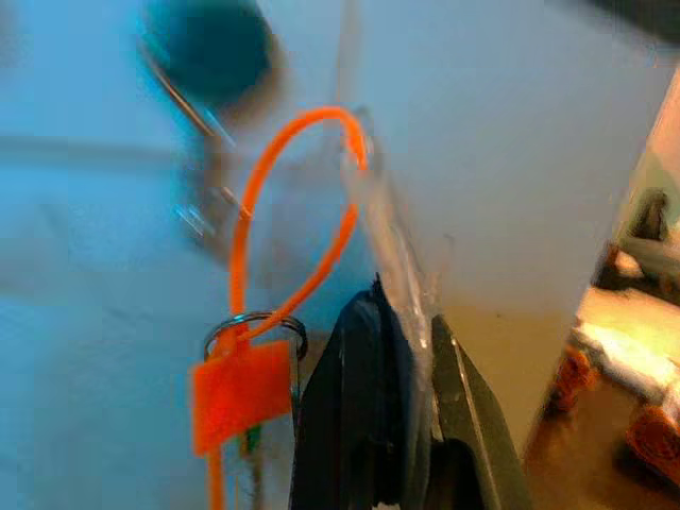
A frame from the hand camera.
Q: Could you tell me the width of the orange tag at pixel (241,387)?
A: Close to 0.016 m.
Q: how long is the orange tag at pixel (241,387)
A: Maybe 0.022 m.
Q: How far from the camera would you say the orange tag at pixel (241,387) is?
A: I'd say 0.088 m.
